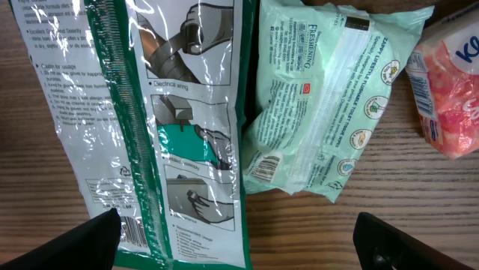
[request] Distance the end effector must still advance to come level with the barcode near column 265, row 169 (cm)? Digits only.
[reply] 5
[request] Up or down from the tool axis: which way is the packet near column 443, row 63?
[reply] up
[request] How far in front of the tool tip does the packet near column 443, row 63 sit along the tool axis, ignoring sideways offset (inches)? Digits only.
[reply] 2
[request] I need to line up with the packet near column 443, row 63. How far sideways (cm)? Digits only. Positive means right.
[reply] 10
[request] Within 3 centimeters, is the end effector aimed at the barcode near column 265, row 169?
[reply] Yes.
